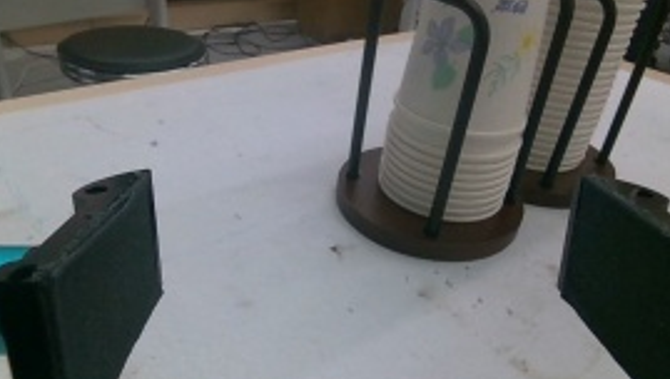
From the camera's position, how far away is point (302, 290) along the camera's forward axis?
0.250 m

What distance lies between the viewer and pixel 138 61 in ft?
3.544

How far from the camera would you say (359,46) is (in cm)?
59.2

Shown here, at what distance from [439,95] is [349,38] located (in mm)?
2579

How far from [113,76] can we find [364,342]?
3.258 ft

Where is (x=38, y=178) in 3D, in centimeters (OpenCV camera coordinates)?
(-17.2, -0.6, 30.5)

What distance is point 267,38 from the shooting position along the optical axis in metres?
2.698

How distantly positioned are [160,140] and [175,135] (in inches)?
0.50

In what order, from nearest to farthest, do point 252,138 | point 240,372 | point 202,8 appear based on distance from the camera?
1. point 240,372
2. point 252,138
3. point 202,8

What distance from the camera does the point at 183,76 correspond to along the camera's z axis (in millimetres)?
464

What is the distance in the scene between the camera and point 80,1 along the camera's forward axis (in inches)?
69.11

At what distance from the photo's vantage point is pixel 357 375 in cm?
21.2

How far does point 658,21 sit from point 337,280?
0.814 ft

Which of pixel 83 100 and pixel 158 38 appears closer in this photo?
pixel 83 100

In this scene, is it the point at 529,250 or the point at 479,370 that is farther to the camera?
the point at 529,250

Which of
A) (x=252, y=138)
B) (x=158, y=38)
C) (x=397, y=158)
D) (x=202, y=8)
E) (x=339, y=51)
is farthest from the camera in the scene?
(x=202, y=8)

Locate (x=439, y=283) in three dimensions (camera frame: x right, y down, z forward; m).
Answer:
(0.051, 0.046, 0.266)

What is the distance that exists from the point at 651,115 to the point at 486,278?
1.082 feet

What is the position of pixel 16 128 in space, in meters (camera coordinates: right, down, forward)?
(-0.215, -0.041, 0.354)

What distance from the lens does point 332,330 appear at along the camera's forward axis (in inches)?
9.09

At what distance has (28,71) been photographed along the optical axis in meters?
2.042

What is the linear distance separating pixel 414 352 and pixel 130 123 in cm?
25.9

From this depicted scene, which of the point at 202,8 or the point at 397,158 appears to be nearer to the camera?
the point at 397,158
